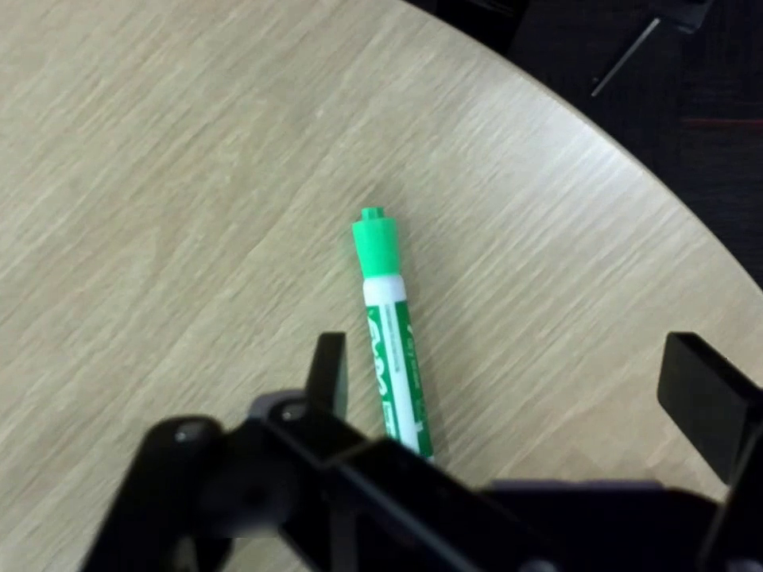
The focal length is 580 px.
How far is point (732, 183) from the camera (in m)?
0.963
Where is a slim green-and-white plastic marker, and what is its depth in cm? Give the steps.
Position in the image: (395, 342)
Opposite edges: (371, 338), (411, 331)
Apparent size = sqrt((411 - 371)^2 + (338 - 331)^2) = 41 px
Actual size ≈ 1.6 cm
Distance = focal length * actual size / apparent size = 580 * 1.6 / 41 = 22.6 cm
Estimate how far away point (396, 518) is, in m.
0.082
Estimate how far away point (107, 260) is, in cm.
23.5
